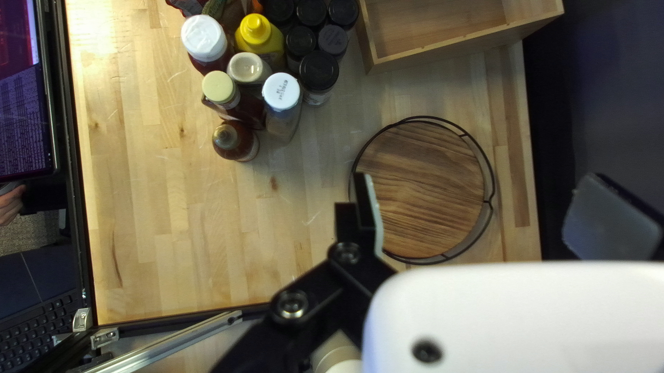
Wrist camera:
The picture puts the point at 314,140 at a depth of 62 cm.
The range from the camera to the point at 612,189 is 13 cm.
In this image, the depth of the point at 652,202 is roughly 61 cm.
